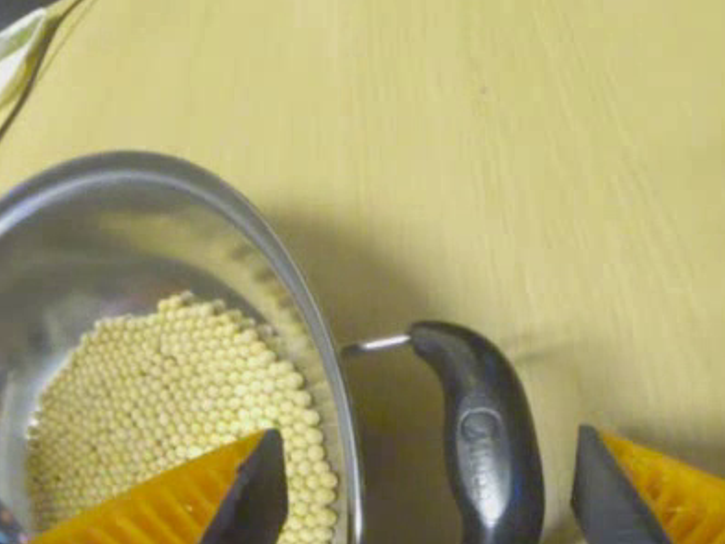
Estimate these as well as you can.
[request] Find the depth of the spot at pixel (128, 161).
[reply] ~23 cm
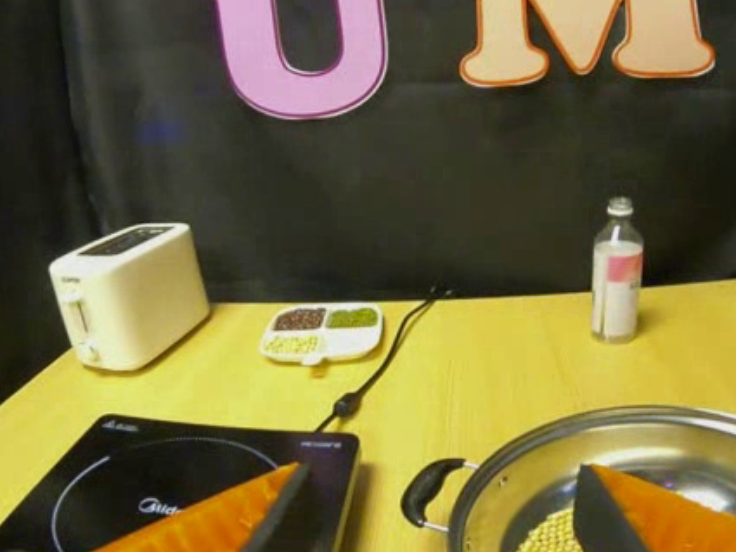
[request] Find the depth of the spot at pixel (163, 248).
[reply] ~73 cm
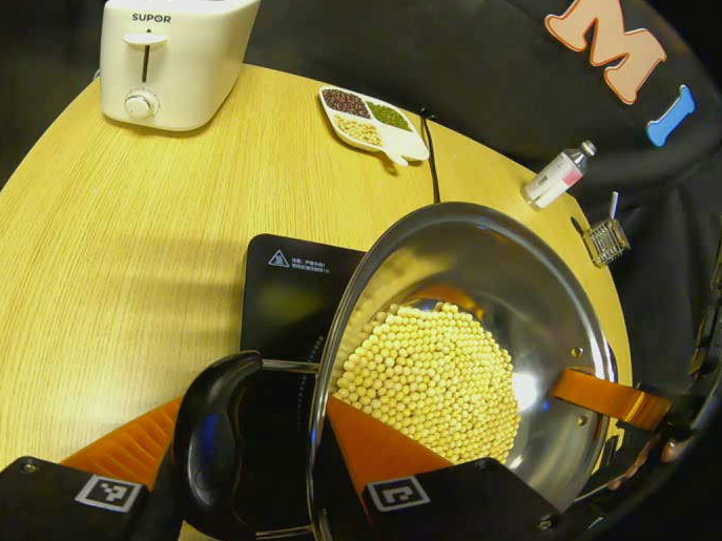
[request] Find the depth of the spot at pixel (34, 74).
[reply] ~20 cm
